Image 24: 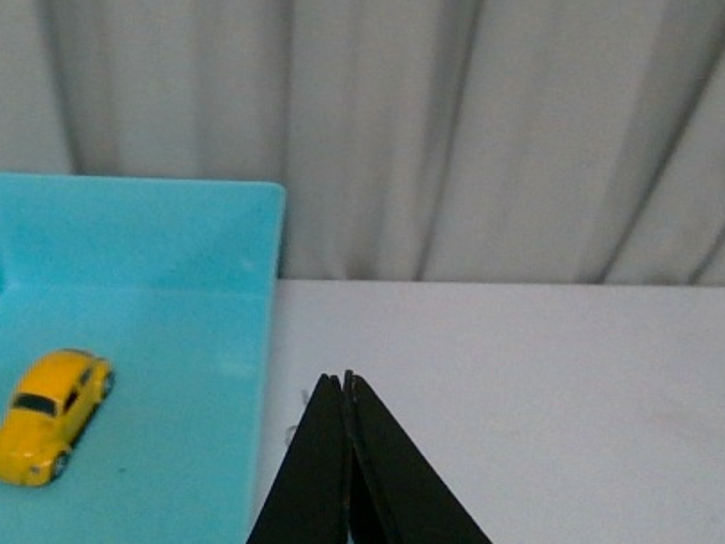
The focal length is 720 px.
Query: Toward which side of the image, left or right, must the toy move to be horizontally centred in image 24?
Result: right
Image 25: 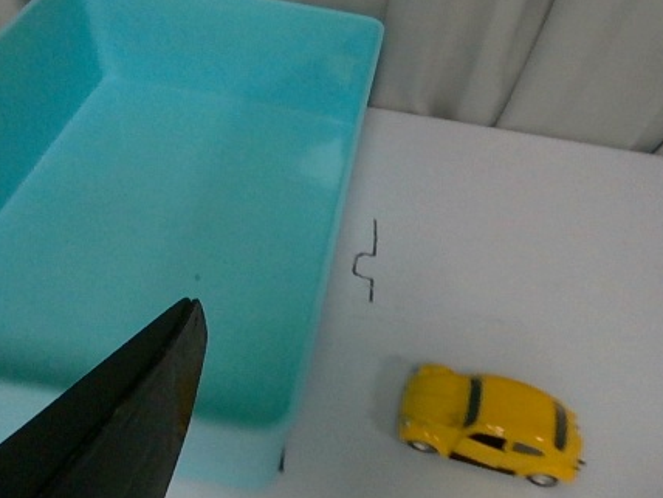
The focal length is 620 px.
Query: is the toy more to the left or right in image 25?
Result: right
